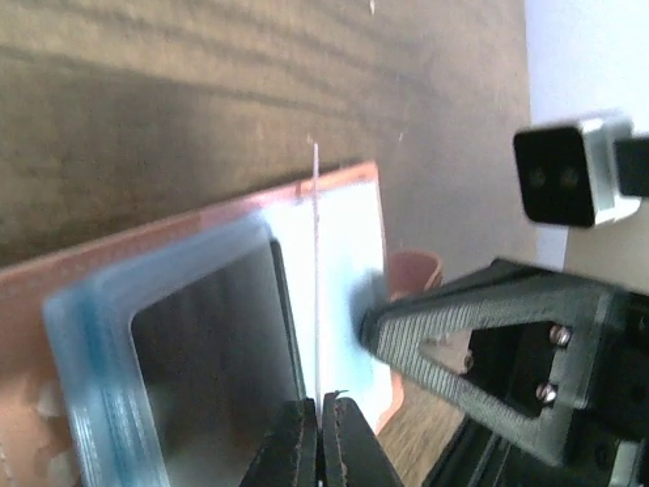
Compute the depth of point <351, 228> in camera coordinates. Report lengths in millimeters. 183 millimeters
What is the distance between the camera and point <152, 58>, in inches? 4.5 inches
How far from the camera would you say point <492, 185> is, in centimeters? 41.2 centimeters
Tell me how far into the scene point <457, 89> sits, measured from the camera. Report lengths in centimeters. 33.0 centimeters
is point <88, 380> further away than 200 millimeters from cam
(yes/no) no
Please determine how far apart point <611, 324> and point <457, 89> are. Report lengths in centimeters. 20.0 centimeters
